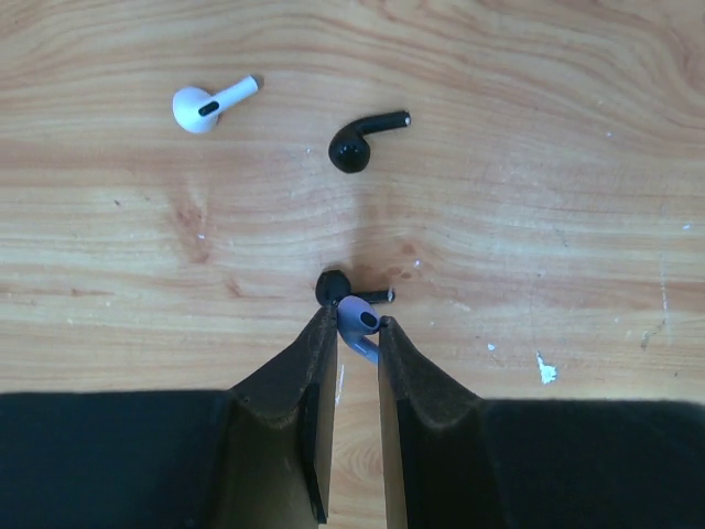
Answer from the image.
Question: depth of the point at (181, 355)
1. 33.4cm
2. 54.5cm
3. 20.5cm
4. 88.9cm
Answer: 3

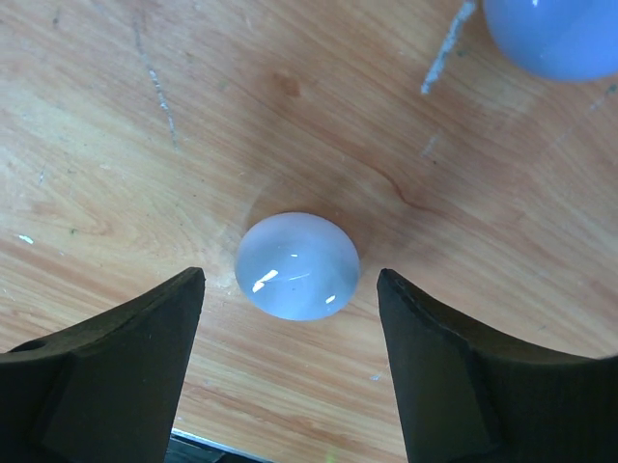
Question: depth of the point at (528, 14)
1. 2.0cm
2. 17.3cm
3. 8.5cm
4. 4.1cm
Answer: 3

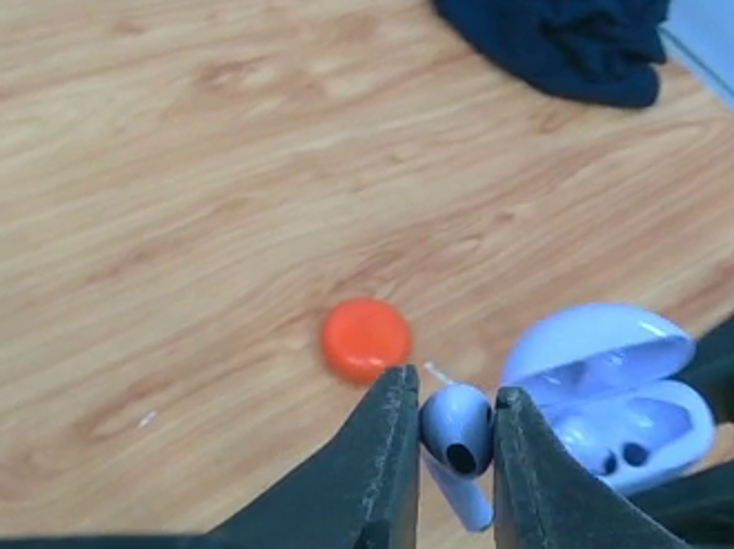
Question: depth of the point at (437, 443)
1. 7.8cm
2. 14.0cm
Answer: 2

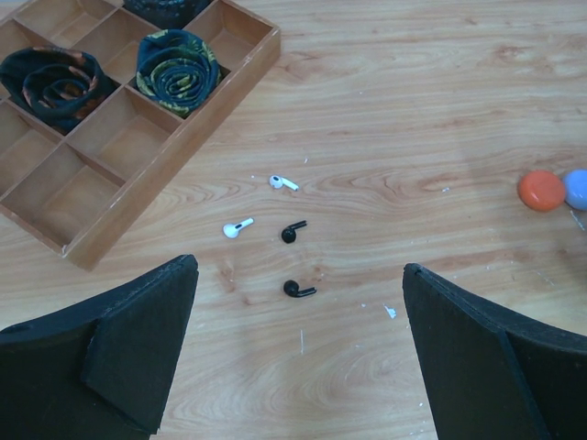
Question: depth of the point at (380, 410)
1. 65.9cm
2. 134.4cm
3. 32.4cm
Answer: 3

